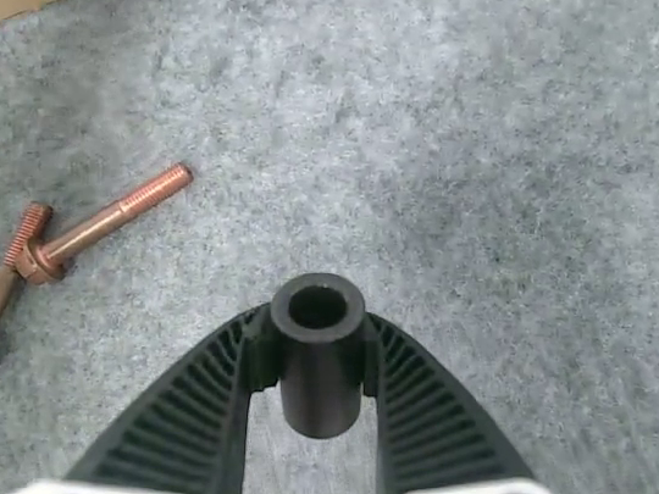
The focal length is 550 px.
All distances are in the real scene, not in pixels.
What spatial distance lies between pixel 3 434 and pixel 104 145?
0.12 m

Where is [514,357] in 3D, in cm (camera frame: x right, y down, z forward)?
(6.4, 3.9, 19.5)

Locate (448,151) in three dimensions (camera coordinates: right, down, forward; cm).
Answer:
(4.5, -3.6, 20.9)

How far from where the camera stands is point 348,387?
0.12 m

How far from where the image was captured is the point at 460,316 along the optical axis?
200 mm

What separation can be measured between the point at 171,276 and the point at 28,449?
87mm

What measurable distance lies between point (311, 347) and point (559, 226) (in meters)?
0.12

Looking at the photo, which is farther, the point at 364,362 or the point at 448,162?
the point at 448,162

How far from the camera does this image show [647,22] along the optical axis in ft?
0.67

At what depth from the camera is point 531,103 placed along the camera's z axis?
206 mm

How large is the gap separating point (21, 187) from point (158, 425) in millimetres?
188

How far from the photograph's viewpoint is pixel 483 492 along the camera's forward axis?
0.256ft

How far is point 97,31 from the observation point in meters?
0.24

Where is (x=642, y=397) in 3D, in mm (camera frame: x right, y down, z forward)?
(103, 50, 185)

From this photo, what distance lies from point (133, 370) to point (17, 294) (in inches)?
2.40

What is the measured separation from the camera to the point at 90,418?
8.61 inches

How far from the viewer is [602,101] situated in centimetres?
20.2

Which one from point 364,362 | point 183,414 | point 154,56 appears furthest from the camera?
point 154,56

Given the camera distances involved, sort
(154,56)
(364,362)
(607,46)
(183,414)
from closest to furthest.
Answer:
(183,414) < (364,362) < (607,46) < (154,56)

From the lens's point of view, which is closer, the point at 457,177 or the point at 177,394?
the point at 177,394

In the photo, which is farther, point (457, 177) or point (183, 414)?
point (457, 177)

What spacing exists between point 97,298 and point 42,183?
0.186ft

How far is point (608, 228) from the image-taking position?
0.20m
